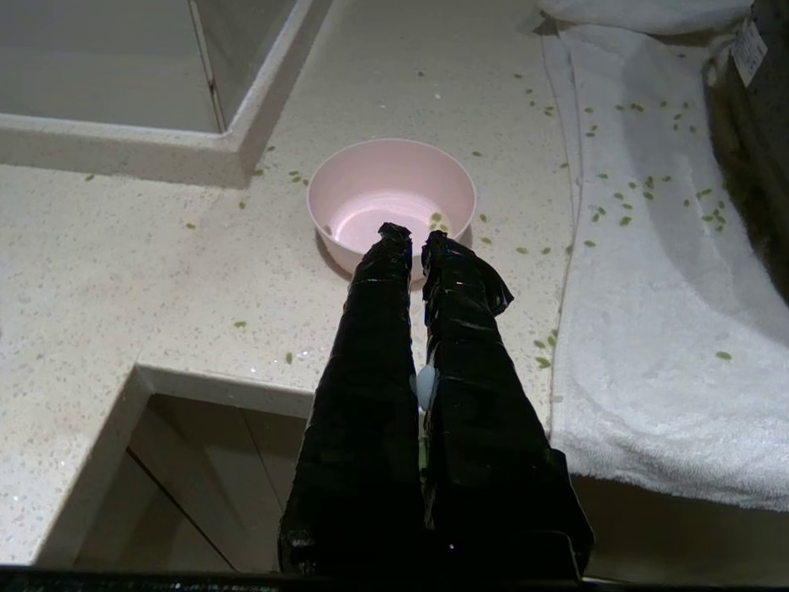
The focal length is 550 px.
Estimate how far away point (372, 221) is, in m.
0.443
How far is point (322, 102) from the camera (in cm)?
55.1
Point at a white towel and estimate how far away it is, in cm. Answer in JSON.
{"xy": [718, 409], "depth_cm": 33.5}
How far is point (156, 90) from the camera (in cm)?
41.9
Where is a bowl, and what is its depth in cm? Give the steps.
Location: (389, 180)
Opposite edges: (307, 198), (472, 216)
Size in pixels = sqrt((472 - 307)^2 + (216 - 198)^2) = 166 px
Real size: about 12.6 cm
Depth = focal length * real size / size in pixels = 550 * 12.6 / 166 = 41.7 cm
